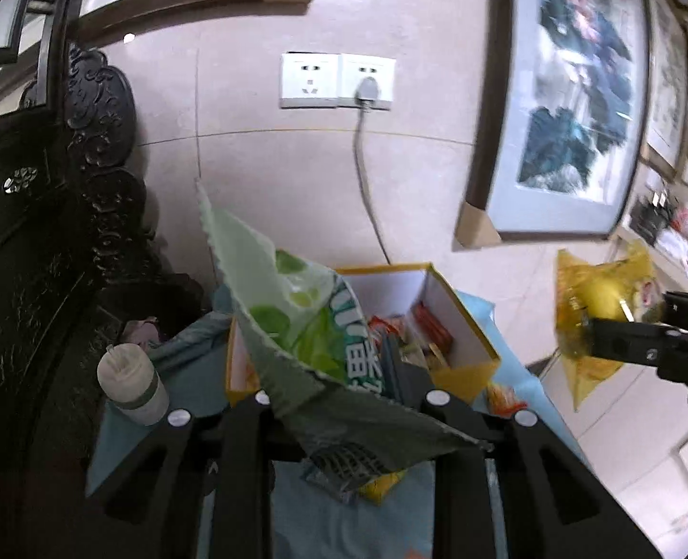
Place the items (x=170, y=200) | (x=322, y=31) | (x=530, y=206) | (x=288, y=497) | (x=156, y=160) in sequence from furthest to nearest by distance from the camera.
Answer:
(x=530, y=206)
(x=170, y=200)
(x=156, y=160)
(x=322, y=31)
(x=288, y=497)

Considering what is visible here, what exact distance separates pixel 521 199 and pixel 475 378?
15.68 inches

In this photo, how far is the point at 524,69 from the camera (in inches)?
13.63

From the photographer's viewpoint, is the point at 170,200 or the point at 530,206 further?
the point at 530,206

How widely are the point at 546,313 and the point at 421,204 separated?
0.697 meters

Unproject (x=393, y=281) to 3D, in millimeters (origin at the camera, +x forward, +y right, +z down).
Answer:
(501, 85, 4)

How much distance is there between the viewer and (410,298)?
0.532 metres

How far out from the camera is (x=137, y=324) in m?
0.426

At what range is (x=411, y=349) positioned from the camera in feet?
1.351

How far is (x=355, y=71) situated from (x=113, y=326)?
55.4 centimetres

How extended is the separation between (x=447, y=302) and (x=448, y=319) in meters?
0.027

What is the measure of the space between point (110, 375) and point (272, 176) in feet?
1.207

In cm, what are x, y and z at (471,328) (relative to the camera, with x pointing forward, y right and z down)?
(38.0, 17.8, 7.0)

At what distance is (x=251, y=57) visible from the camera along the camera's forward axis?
12.47 inches

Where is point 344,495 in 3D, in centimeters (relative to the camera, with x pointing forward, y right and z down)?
(28.1, -0.1, 25.8)

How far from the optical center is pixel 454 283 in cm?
64.8

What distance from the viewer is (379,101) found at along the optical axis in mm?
387

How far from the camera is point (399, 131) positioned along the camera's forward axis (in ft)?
1.403

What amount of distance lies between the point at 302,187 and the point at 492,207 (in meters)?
0.359

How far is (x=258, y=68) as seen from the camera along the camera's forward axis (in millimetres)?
329

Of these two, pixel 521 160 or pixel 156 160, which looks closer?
pixel 156 160

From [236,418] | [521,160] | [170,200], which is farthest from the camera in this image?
[521,160]

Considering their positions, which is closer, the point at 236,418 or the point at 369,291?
the point at 236,418
